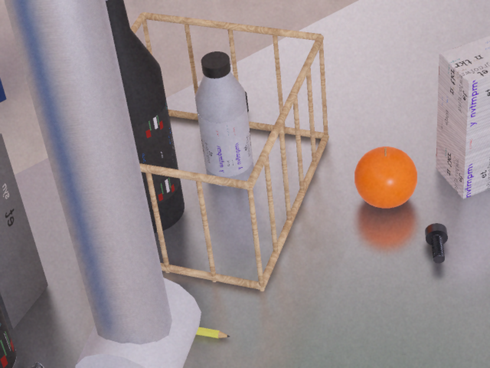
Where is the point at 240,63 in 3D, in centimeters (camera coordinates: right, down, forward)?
(-0.6, -15.2, 144.8)

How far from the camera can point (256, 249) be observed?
1122 millimetres

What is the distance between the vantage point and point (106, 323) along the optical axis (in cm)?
88.3

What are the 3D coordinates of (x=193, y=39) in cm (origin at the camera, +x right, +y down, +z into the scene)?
(-13.3, -37.2, 296.2)

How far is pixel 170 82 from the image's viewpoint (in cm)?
283.7

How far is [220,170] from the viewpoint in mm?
1268

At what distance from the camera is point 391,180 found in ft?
3.911

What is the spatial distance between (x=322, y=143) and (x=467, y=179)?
17.8 cm

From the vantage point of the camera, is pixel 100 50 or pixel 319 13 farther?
pixel 319 13

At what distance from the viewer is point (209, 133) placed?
4.054 ft

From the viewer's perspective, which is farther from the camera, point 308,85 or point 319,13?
point 319,13

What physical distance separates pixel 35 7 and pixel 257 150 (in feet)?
2.158

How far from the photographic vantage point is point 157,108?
1.143 metres

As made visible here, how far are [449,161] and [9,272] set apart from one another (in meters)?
0.475

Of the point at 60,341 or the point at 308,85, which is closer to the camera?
the point at 60,341

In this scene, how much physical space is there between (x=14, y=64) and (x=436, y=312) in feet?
6.671

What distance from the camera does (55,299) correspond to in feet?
3.876
